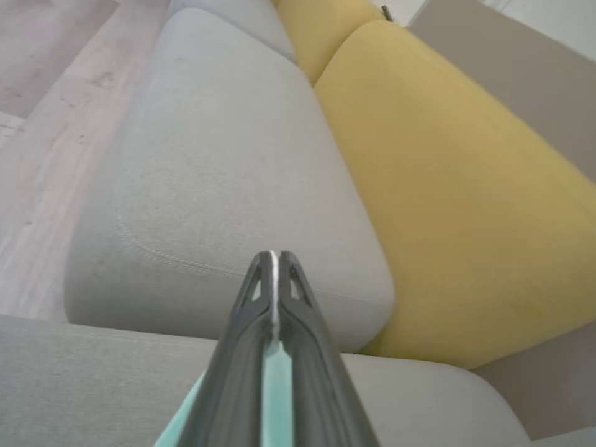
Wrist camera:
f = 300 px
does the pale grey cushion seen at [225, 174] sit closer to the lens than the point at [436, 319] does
yes
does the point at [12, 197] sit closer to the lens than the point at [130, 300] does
no
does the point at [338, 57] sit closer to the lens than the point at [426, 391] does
no
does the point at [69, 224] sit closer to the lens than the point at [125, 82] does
yes
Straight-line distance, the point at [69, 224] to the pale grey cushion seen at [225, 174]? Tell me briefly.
Straight line: 0.437 meters.
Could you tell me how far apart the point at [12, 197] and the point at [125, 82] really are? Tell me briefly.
Close to 0.695 meters.
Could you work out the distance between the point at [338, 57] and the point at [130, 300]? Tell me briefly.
Best guess: 1.173 meters.
